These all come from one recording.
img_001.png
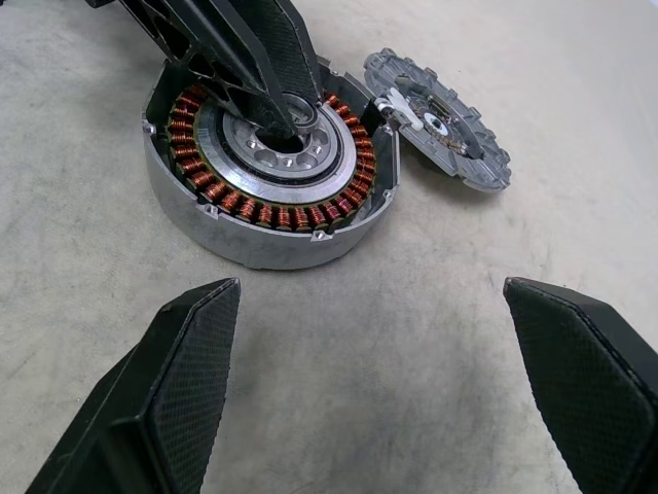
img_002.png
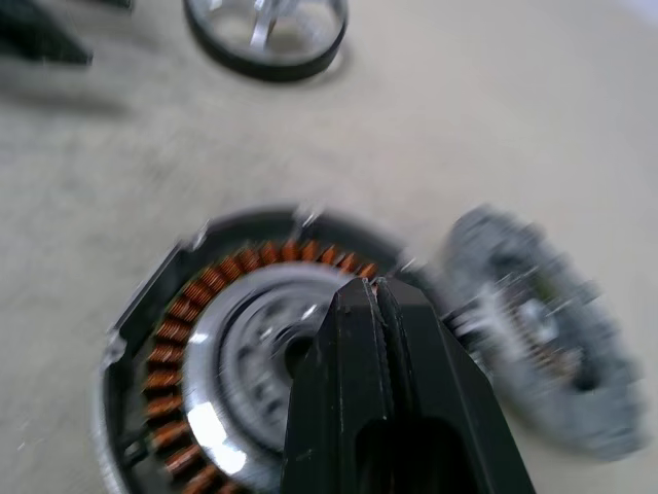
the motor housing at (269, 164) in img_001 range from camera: 127 mm.
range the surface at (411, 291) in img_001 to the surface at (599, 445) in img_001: 83 mm.
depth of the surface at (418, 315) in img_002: 72 mm.
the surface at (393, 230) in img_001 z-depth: 158 mm.
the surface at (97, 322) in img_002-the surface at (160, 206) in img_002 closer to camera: The surface at (97, 322) in img_002.
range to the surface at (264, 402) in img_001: 111 mm.
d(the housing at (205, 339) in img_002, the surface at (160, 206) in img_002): 63 mm.
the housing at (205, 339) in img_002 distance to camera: 106 mm.
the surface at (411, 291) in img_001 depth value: 147 mm.
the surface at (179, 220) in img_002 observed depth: 145 mm.
